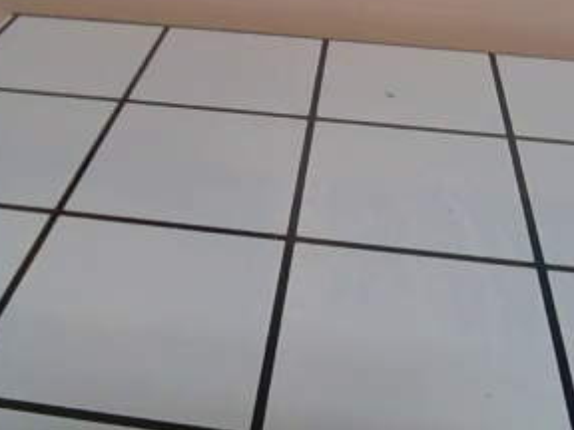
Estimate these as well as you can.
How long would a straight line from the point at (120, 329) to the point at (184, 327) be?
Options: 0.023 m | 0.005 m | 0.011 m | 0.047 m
0.023 m
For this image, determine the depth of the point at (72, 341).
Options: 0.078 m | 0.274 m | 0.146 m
0.274 m
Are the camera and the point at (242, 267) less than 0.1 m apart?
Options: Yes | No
No
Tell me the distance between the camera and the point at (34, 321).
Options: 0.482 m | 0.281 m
0.281 m
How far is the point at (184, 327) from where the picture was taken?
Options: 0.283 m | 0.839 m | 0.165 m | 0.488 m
0.283 m
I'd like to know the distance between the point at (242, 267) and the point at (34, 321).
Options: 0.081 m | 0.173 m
0.081 m
